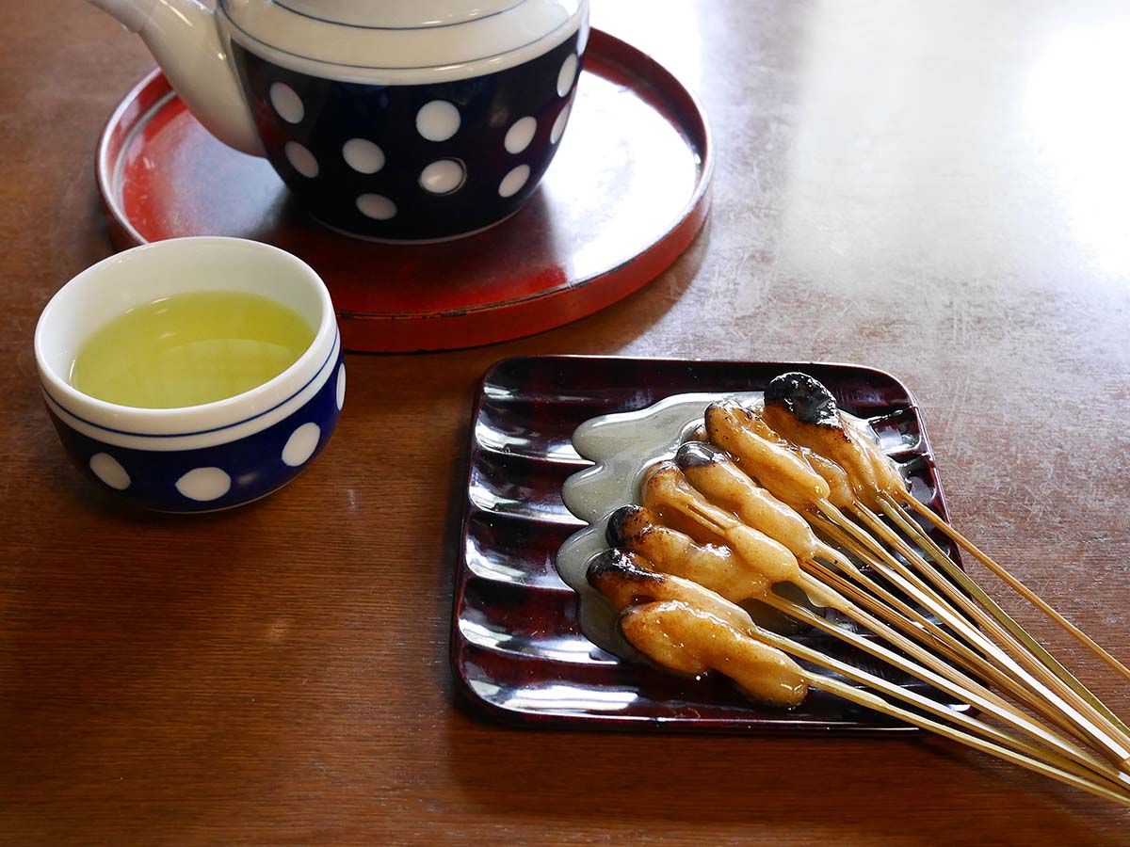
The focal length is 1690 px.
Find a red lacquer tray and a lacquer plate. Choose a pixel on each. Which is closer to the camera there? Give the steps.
Red lacquer tray: at (450, 282), depth ≈ 58.7 cm
Lacquer plate: at (536, 521), depth ≈ 49.7 cm
Compare the depths: 49.7 < 58.7
Answer: lacquer plate
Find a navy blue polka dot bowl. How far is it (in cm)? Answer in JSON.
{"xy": [202, 431], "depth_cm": 46.4}
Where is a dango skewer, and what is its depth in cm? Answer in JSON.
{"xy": [757, 585], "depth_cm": 46.6}
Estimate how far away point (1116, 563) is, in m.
0.503
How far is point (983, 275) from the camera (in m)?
0.618
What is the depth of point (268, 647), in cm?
47.5
